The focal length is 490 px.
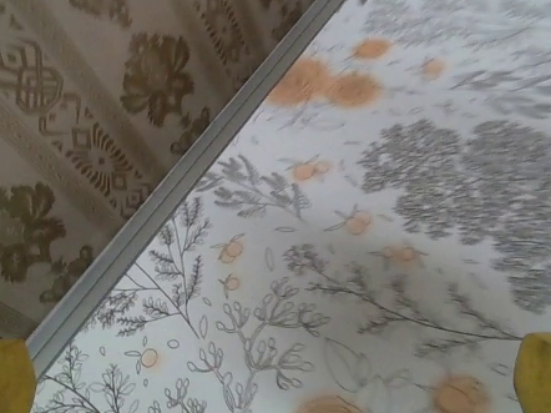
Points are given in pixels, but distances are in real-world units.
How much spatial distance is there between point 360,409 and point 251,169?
0.484 feet

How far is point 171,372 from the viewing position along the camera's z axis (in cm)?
23.8

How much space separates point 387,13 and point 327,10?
51 mm

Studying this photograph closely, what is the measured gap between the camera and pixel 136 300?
265 millimetres

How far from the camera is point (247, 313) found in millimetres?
244

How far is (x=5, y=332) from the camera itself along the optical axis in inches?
12.36

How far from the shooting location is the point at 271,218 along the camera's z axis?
27.1 cm

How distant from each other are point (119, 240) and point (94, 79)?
103 millimetres

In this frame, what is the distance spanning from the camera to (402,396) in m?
0.21

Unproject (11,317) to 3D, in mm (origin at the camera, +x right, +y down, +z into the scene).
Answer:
(-172, 72, 313)

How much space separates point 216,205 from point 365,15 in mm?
180

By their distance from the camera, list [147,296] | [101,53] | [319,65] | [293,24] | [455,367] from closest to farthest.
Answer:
[455,367] < [147,296] < [101,53] < [319,65] < [293,24]

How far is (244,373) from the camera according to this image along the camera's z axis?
22.8 cm

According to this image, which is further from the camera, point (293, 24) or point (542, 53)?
point (293, 24)

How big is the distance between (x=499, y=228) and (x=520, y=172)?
3.5cm

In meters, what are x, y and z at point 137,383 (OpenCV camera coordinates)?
(-0.067, 0.086, 0.239)

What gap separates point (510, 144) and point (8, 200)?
28.5 centimetres

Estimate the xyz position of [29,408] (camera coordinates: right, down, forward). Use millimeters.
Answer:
(-48, 40, 95)

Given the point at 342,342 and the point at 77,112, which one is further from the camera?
the point at 77,112

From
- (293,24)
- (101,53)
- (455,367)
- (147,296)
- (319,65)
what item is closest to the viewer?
(455,367)

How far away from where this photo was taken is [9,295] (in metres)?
0.31

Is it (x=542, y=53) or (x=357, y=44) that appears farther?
(x=357, y=44)

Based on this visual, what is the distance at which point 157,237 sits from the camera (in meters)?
0.28
